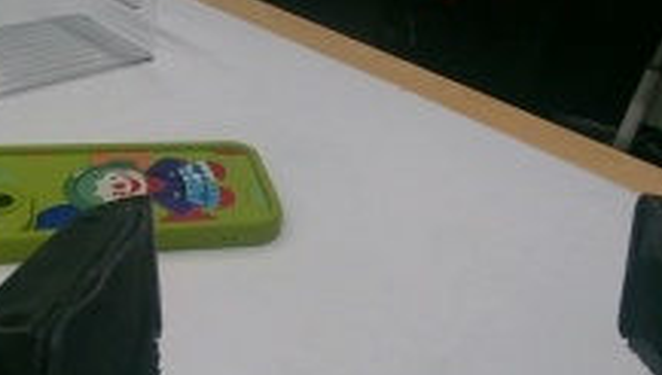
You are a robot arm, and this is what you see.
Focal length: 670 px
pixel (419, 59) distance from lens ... 2088 mm
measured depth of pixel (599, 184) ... 416 mm
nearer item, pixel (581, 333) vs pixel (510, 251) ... pixel (581, 333)
